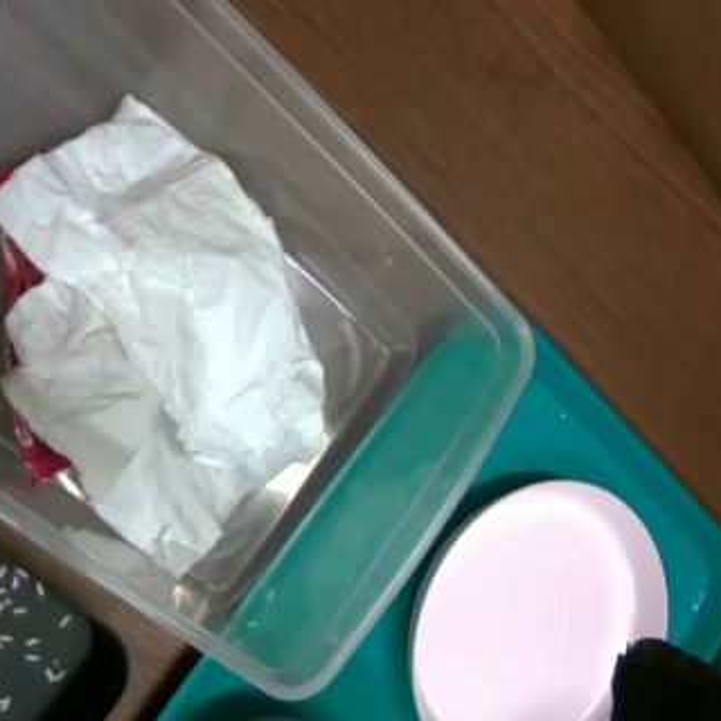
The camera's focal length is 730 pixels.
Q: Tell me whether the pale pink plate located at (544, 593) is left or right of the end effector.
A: Right.
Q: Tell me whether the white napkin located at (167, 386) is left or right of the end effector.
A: Left.
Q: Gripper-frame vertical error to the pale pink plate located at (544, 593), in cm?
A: Down: 22.5 cm.
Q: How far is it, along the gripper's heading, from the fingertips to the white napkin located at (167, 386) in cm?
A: Roughly 20.8 cm.
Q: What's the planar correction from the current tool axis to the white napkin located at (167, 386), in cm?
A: Left: 4.2 cm; down: 5.4 cm.
